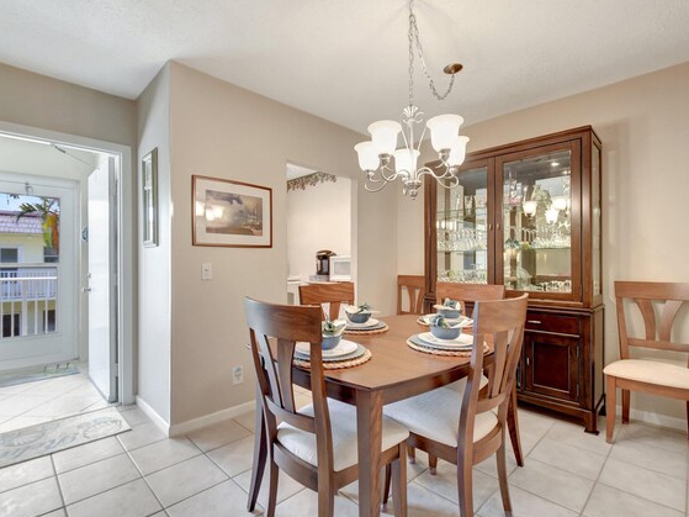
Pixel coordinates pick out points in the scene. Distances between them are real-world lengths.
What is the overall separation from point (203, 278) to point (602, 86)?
10.7 feet

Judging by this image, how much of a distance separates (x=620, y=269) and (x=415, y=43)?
216 cm

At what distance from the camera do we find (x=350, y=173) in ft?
11.7

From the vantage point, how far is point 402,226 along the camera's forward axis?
13.3ft

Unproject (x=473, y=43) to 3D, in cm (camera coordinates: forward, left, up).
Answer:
(216, -78, 129)

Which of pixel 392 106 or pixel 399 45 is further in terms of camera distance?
pixel 392 106

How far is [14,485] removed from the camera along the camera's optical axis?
1.77 meters

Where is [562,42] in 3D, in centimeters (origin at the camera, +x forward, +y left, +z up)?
(216, -131, 130)

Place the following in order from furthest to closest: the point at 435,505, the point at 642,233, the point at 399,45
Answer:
the point at 642,233 > the point at 399,45 > the point at 435,505

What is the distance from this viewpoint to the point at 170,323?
7.52 feet

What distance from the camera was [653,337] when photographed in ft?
8.06

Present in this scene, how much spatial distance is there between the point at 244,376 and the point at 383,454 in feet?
5.39

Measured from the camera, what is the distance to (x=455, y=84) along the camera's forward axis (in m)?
2.66

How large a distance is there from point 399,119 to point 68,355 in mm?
4180

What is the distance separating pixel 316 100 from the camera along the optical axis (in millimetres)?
2903

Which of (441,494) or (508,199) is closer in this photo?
(441,494)

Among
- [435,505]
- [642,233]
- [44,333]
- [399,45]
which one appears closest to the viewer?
[435,505]

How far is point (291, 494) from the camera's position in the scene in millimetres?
1749

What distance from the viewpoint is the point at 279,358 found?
1266 millimetres

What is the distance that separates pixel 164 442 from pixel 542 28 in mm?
3343

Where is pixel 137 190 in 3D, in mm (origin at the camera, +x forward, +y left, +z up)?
(2781, 1637, 535)

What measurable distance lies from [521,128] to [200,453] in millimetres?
3478

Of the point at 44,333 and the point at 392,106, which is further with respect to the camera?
the point at 44,333
